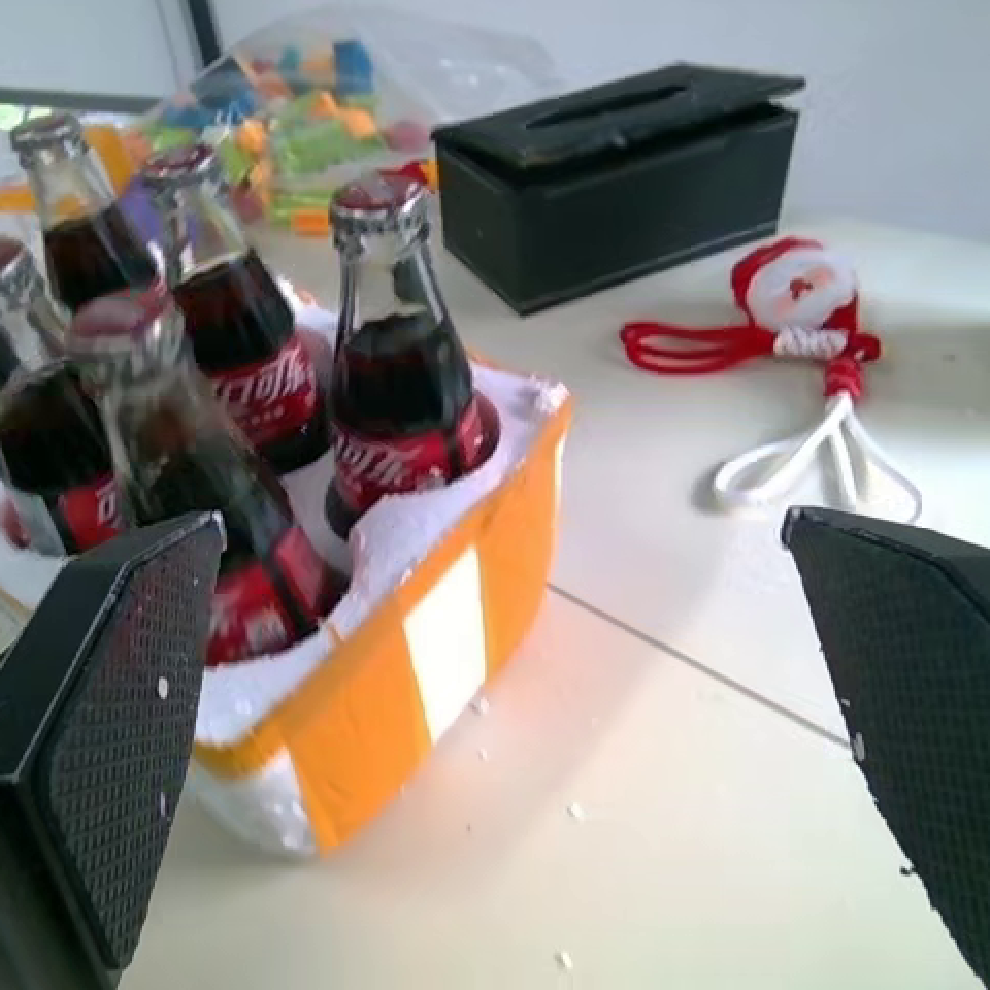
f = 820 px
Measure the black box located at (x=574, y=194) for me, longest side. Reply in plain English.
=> It's about 24.0cm long.
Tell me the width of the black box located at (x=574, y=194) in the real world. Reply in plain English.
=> Looks like 13.8cm.
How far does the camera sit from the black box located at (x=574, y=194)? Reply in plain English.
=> It's 49.3cm away.
